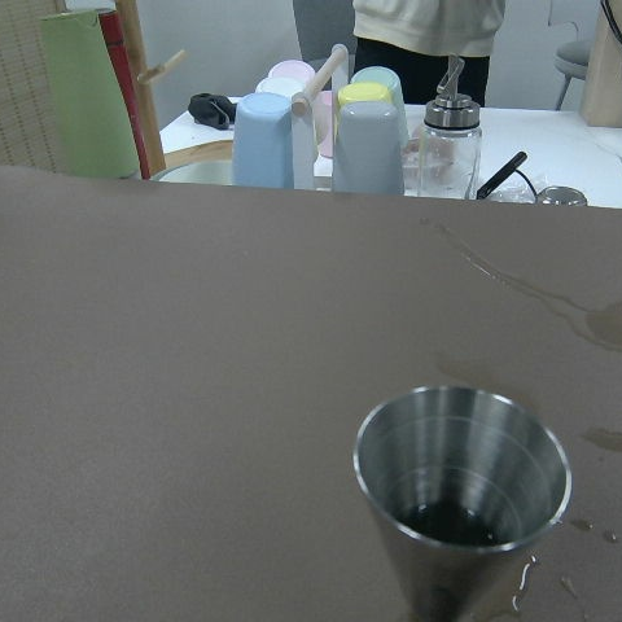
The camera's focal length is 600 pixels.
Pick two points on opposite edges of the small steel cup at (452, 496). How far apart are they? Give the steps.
Physical span ≈ 4.4 cm
Opposite edges: (379, 527), (563, 452)
Apparent span = √((563 − 379)² + (527 − 452)²) = 199 px
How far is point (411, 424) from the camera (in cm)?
15.1
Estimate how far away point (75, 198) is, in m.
0.522
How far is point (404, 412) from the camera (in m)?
0.150
